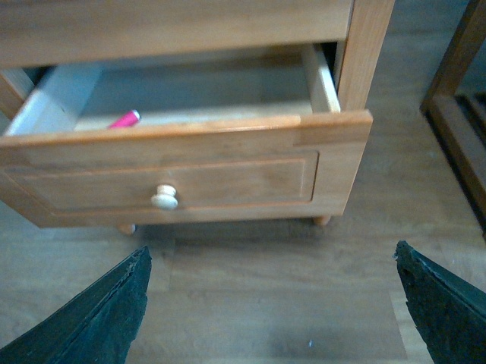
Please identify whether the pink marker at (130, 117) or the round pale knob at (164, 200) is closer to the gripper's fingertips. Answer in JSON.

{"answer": "round pale knob"}

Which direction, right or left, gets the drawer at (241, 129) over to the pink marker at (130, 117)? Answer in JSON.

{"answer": "left"}

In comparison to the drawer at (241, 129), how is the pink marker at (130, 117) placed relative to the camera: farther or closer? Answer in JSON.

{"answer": "farther"}

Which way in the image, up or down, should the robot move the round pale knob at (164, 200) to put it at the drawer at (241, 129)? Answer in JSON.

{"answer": "up"}

